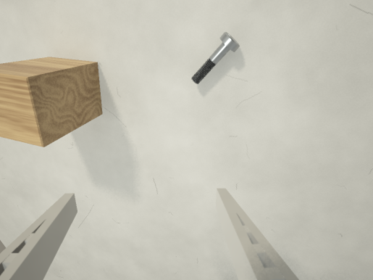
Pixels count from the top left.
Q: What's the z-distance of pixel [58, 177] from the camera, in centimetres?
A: Approximately 29.1 centimetres.
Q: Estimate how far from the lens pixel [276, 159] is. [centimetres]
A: About 20.3 centimetres from the camera.
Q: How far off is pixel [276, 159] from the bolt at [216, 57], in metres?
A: Estimated: 0.103 metres.
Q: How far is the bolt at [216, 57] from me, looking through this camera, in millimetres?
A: It's roughly 168 millimetres from the lens.
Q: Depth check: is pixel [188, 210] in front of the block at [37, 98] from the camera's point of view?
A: No.
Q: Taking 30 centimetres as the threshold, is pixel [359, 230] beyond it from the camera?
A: No.
